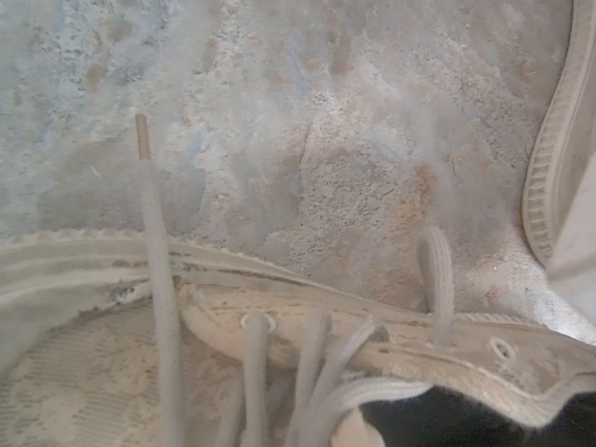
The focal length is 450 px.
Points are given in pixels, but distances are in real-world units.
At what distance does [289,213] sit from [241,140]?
0.100 feet

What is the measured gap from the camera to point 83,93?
0.536ft

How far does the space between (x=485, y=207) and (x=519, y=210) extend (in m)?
0.020

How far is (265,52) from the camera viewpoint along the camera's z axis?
178mm

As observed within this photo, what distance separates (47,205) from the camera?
0.159 meters

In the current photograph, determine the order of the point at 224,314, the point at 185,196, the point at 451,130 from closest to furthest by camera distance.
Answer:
1. the point at 224,314
2. the point at 185,196
3. the point at 451,130

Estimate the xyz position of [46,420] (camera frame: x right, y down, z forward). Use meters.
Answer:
(-0.071, 0.054, 0.144)

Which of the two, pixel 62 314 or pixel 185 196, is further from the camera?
pixel 185 196

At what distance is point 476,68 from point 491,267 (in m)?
0.087

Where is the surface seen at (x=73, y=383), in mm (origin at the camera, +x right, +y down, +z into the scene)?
(-65, 45, 146)

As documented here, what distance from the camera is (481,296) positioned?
0.637 ft

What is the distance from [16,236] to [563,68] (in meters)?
0.237

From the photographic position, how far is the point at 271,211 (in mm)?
175

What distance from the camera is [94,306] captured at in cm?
14.8

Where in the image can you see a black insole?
[488,444]

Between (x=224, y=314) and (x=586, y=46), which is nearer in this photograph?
(x=224, y=314)

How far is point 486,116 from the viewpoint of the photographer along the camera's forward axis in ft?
0.650

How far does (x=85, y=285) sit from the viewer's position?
0.476 feet
